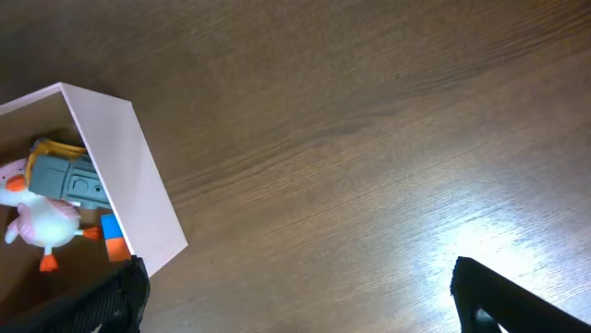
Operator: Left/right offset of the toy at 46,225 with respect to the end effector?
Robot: 26.6cm to the left
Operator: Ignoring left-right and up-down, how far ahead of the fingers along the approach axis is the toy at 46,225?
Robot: around 18.9cm
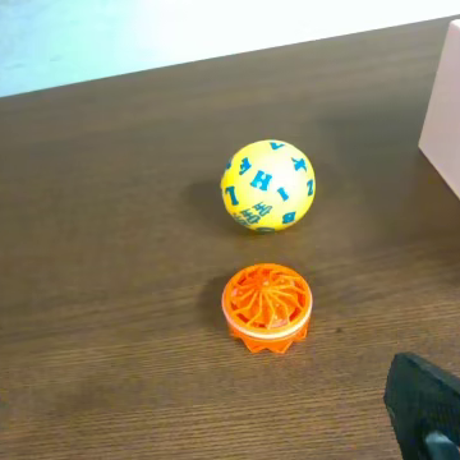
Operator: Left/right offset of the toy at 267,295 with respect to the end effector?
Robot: 4.3cm to the right
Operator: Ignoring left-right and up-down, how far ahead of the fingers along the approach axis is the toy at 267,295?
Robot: around 13.0cm
